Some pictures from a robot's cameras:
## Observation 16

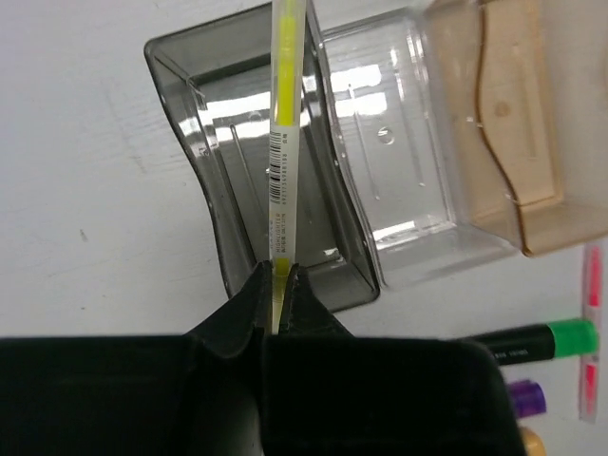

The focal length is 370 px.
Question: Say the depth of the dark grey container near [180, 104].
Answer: 20.4cm.

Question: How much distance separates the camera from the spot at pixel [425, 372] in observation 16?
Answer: 3.2cm.

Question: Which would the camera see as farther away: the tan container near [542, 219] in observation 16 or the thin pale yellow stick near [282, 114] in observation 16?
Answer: The tan container.

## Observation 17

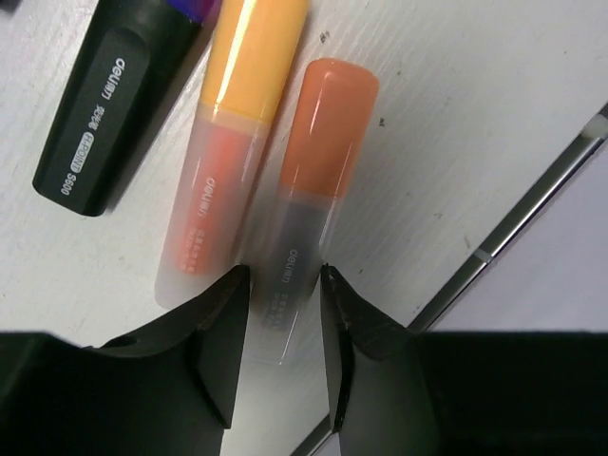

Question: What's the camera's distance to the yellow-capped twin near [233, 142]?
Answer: 11.7cm.

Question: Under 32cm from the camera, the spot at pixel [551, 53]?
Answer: Yes.

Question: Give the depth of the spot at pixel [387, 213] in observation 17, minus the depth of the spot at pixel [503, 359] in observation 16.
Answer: -12.4cm.

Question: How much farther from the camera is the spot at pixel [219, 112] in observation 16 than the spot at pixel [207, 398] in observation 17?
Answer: 15.4cm.

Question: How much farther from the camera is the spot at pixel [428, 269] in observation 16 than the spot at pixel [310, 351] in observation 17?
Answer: 10.2cm.

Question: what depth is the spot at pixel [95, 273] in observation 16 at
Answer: 26.0cm.

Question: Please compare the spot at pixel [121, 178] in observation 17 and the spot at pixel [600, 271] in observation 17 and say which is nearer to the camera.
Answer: The spot at pixel [121, 178] in observation 17.

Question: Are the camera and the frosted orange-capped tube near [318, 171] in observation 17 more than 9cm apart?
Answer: Yes.

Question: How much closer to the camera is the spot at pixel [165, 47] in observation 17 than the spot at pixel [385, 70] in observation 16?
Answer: 13.5cm.

